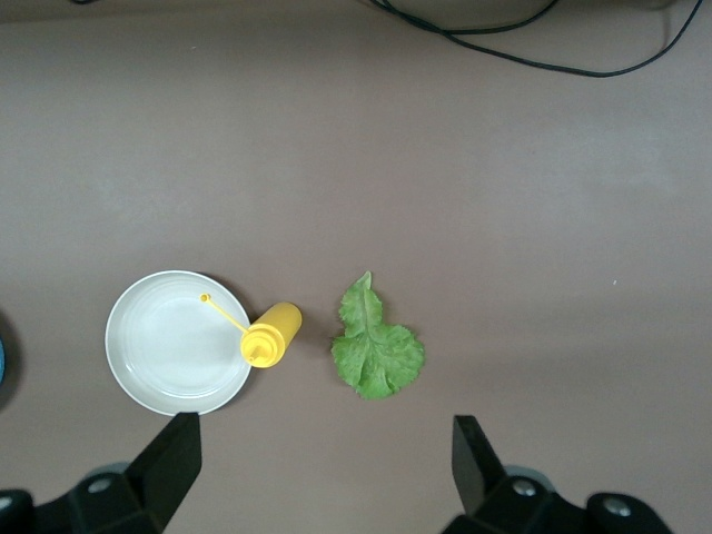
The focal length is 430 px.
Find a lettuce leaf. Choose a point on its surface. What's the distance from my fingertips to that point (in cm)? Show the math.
Where the fingertips would meet: pixel (330, 425), depth ≈ 16.4 cm
Lettuce leaf: pixel (375, 350), depth ≈ 57.6 cm
Forward = object depth − fingertip depth = 57.6 − 16.4 = 41.2 cm
Right of the fingertips ≈ 3.3 cm
Down from the fingertips ≈ 5.0 cm
Distance = √(forward² + right² + down²) = √(41.2² + 3.3² + 5.0²) = 41.6 cm
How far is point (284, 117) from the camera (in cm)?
56.3
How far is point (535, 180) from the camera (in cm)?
56.7
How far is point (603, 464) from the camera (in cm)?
60.1
